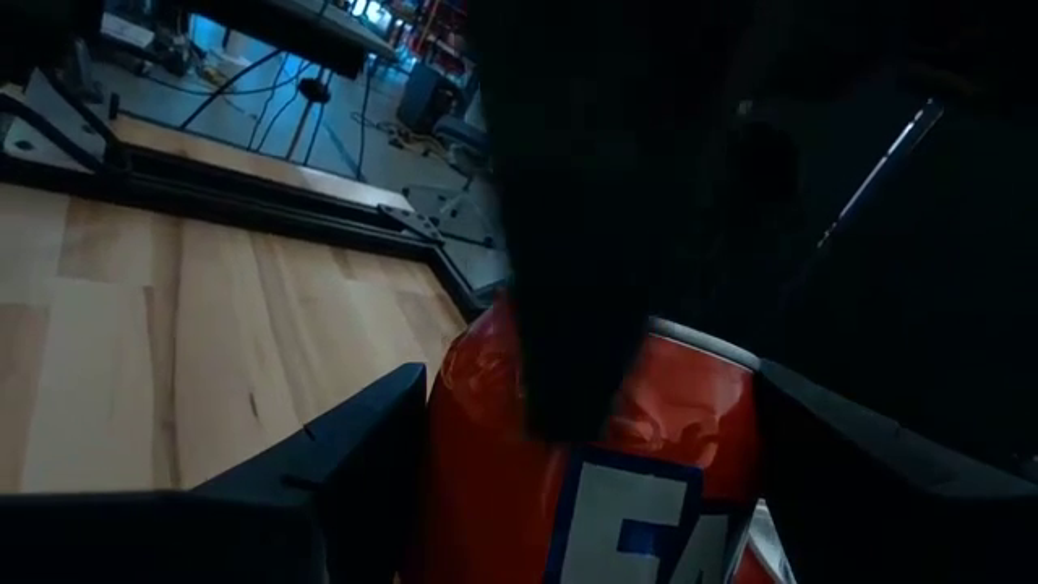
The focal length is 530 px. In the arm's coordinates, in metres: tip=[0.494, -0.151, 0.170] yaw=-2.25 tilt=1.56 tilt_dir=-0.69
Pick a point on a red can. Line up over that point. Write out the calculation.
Red can: at (618, 510)
Going straight down, the gripper lands: below the picture
Error right in the picture ≈ 0.004 m
Error up in the picture ≈ -0.034 m, ignoring height (the point only appears above the landing spot because of the viewpoint)
Picture right, in the arm's axes = (cos(yaw), sin(yaw)) = (cos(-2.25), sin(-2.25)) = (-0.628, -0.778)
Picture up, in the arm's axes = (-sin(yaw), cos(yaw)) = (0.778, -0.628)
Move = error right · picture right + error up · picture up = 0.004 · (-0.628, -0.778) + (-0.034) · (0.778, -0.628) = (-0.029, 0.018) m
New position = tip + move = (0.494, -0.151) + (-0.029, 0.018) = (0.465, -0.133) m
Distance to move = √((-0.029)² + 0.018²) = 0.034 m
Lined up before moving (within 0.02 m)? 0.034 ≥ 0.02, so no
